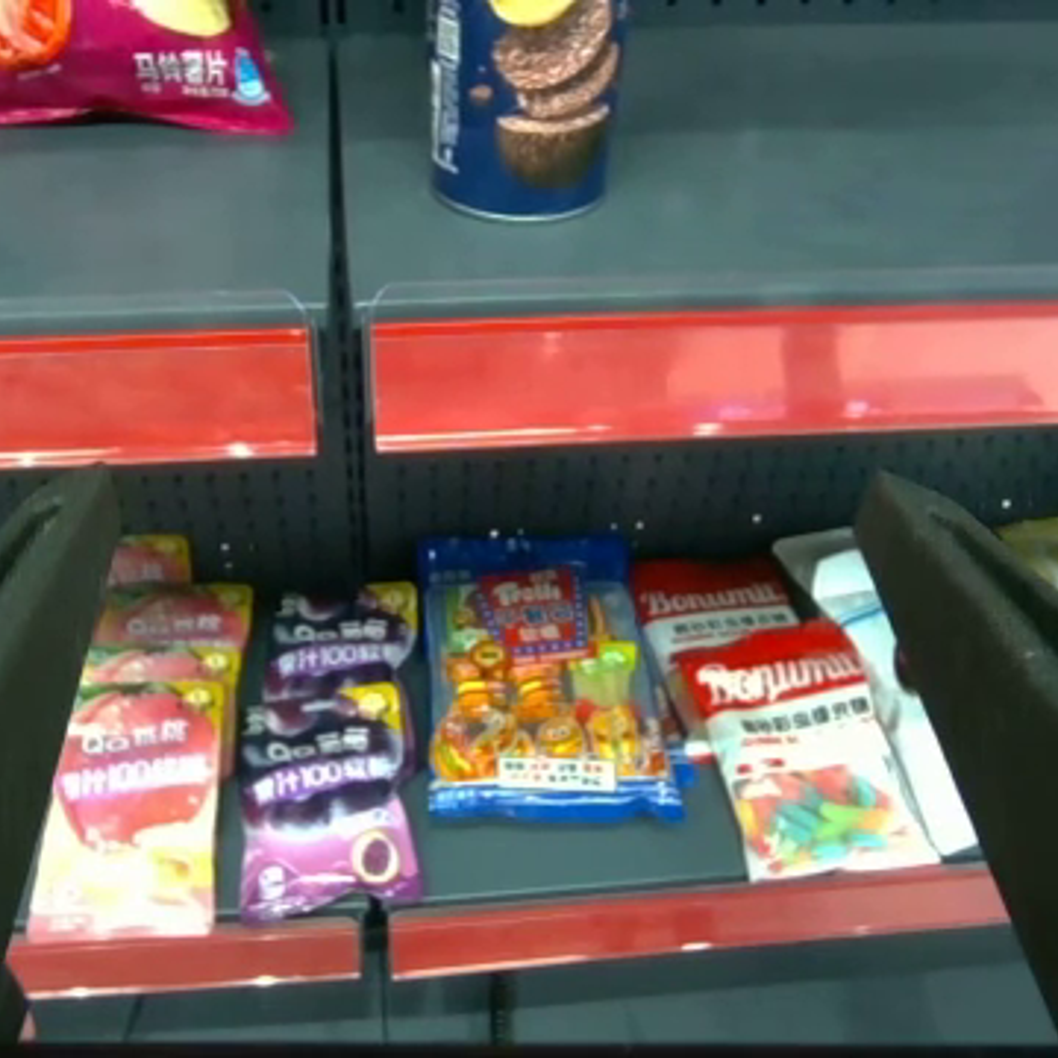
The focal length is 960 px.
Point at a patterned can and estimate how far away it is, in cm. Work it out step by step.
Pixel: (524, 54)
Edges: (433, 110), (615, 110)
Size in the image = 615 - 433 = 182 px
Physical size ≈ 6.5 cm
Depth = focal length × physical size / size in the image = 960 × 6.5 / 182 = 34.3 cm
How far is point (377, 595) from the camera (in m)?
0.732
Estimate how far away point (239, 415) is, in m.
0.299
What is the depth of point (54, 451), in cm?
29.9
